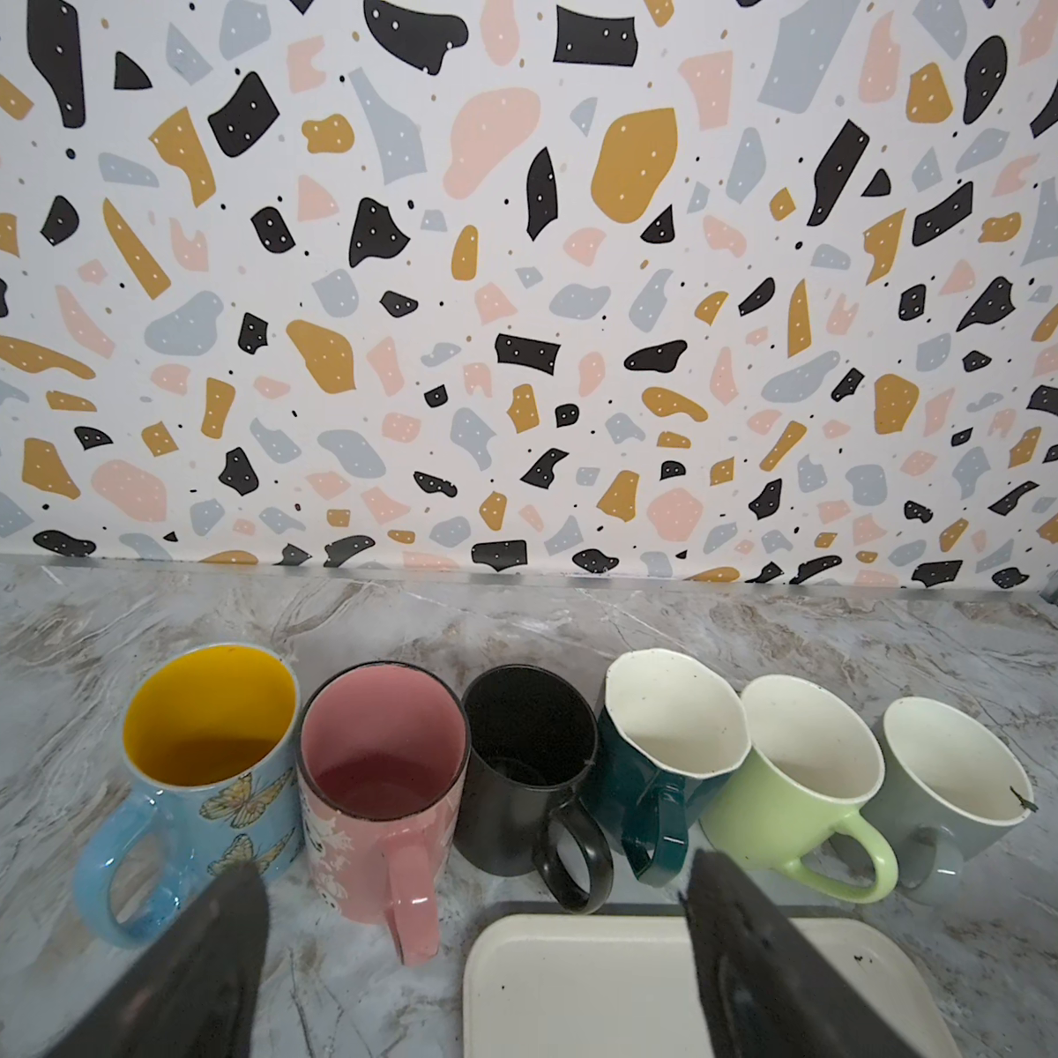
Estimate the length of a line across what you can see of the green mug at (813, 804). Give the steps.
Physical size ≈ 10.7 cm
Opposite edges: (790, 876), (846, 703)
Size in pixels = √((846 − 790)² + (876 − 703)²) = 182 px
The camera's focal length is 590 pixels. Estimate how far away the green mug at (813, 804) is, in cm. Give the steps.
Distance = focal length × physical size / size in pixels = 590 × 10.7 / 182 = 34.7 cm
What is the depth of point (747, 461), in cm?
56.3
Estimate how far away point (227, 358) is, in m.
0.455
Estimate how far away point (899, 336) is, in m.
0.502
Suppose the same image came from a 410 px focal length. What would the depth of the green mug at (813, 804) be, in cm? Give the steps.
Distance = focal length × physical size / size in pixels = 410 × 10.7 / 182 = 24.1 cm
